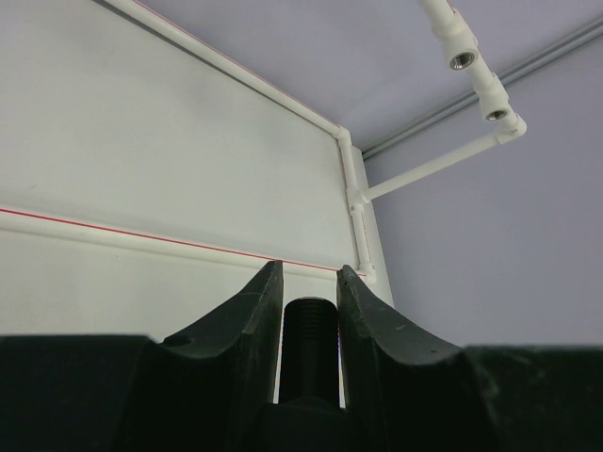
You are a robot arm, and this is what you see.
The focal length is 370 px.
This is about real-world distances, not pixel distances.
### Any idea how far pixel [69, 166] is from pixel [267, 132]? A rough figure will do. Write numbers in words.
Thirty-nine centimetres.

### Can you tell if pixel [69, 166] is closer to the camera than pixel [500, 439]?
No.

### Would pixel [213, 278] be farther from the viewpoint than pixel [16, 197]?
Yes.

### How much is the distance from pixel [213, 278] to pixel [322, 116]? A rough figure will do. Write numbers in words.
Fifty-three centimetres.

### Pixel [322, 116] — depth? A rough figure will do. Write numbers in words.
Eighty-nine centimetres.

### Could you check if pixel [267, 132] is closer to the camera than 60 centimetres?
No.

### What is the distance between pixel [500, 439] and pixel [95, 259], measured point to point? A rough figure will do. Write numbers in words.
Forty-seven centimetres.

